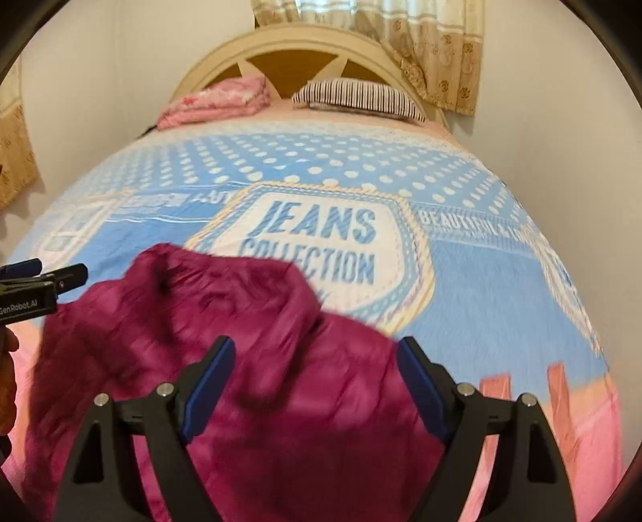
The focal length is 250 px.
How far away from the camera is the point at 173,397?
0.064 metres

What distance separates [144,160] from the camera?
0.599 meters

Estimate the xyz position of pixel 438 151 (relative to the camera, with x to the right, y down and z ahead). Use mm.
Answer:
(411, -405, 664)

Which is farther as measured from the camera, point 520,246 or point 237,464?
point 520,246

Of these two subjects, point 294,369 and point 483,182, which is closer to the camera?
point 294,369

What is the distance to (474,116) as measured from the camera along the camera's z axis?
3.588ft

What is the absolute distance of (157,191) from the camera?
1.408 feet

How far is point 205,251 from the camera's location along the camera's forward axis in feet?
0.984

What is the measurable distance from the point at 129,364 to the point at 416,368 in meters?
0.230

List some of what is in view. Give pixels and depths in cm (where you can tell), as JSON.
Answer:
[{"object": "cream headboard", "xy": [297, 46]}, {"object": "curtain", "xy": [437, 52]}, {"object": "folded pink blanket", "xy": [213, 102], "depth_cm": 89.3}, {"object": "magenta puffer jacket", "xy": [249, 386]}, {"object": "striped pillow", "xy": [357, 94], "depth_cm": 92.7}, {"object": "bedspread", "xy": [482, 281], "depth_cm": 28.2}]

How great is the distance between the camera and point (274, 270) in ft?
0.755

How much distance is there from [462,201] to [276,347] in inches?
18.94

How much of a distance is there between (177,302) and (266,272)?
10.7 centimetres

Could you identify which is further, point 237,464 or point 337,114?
point 337,114

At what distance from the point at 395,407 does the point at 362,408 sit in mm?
25

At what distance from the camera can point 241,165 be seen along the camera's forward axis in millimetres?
494

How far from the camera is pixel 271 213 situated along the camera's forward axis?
0.365 meters

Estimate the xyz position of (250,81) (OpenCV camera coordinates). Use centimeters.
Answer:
(-36.1, -110.0, 105.1)
